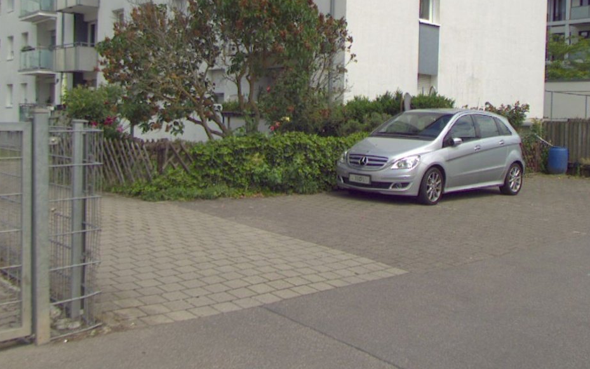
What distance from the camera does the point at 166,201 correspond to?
915cm

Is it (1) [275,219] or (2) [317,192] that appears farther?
(2) [317,192]

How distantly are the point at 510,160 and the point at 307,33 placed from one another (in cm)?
466

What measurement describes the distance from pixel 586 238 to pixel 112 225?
5668 millimetres

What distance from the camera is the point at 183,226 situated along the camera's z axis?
746 centimetres

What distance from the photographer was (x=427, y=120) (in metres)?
12.3

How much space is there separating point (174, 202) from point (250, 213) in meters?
1.27

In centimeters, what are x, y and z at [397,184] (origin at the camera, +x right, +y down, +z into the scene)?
(163, -1, 1018)

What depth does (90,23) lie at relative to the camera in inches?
1155

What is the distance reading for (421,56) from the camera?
18752 mm

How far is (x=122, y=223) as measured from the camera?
739cm

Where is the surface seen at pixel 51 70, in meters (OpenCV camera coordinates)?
(-12.07, -5.42, 30.33)

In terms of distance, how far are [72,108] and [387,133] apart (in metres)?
7.87

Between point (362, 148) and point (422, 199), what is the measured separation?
126cm

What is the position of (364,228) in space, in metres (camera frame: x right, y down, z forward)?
(0.83, 0.50, 7.77)

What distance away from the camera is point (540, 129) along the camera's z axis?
17.6 meters

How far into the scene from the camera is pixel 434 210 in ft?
31.2

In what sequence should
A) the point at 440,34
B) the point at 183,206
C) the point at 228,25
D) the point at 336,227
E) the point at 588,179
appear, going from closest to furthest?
the point at 336,227 → the point at 183,206 → the point at 228,25 → the point at 588,179 → the point at 440,34

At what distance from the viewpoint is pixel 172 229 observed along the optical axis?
23.6 feet

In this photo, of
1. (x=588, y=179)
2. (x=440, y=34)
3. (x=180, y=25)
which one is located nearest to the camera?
(x=180, y=25)

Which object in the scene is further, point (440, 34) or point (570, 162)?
point (440, 34)

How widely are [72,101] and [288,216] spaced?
8.47 m

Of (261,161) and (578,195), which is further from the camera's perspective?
(578,195)
